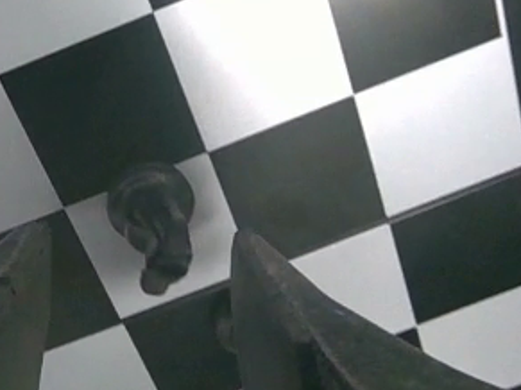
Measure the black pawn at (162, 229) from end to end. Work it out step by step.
Actual size ≈ 2.3 cm
Endpoints: (134, 169), (183, 274)
Size in pixels = √((183 − 134)² + (274 − 169)²) = 116 px
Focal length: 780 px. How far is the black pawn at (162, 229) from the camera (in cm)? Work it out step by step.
Depth = focal length × actual size ÷ size in pixels = 780 × 2.3 ÷ 116 = 15.5 cm
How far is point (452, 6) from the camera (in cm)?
15.1
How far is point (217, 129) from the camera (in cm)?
15.7
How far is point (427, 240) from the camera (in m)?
0.17
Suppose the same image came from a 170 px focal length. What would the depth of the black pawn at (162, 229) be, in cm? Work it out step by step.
Depth = focal length × actual size ÷ size in pixels = 170 × 2.3 ÷ 116 = 3.4 cm
